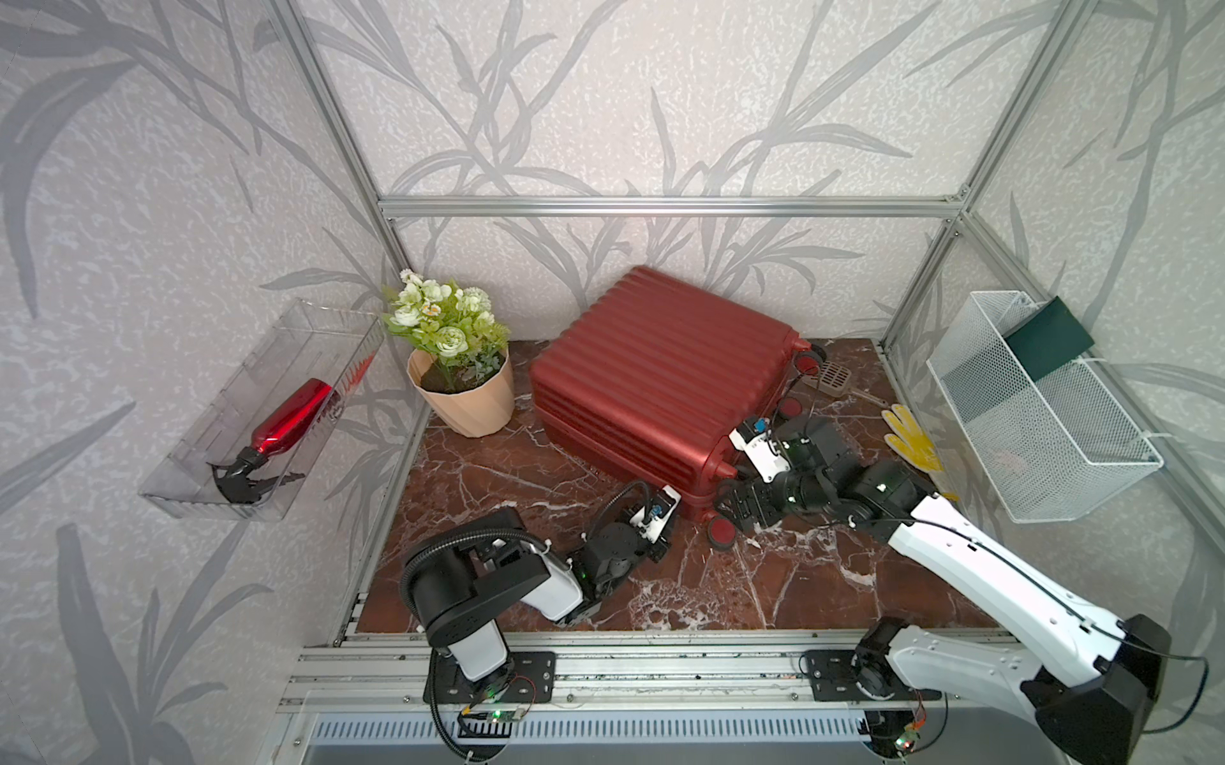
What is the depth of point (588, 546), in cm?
66.0
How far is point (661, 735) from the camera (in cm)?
70.6
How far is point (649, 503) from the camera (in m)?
0.710
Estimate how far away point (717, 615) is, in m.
0.815
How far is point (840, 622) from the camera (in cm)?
80.9
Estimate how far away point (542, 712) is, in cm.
73.0
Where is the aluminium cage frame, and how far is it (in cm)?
(573, 667), 77.0 cm
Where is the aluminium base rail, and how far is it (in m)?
(594, 674), 0.761 m
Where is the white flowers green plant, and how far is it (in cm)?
(467, 342), 87.2 cm
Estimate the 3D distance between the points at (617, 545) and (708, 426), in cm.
24.0
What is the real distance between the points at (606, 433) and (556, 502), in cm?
22.3
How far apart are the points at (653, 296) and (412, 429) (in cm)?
65.8
